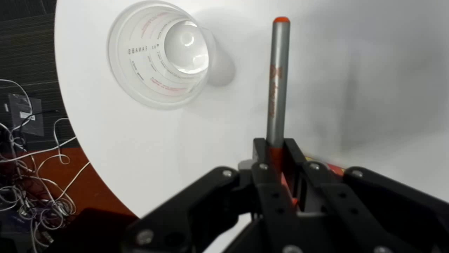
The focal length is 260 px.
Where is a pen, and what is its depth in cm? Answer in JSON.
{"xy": [278, 83], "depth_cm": 15.6}
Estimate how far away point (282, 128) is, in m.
0.164
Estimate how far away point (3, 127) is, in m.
1.403
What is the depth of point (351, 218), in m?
0.085
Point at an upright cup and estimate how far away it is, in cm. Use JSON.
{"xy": [156, 59], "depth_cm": 29.9}
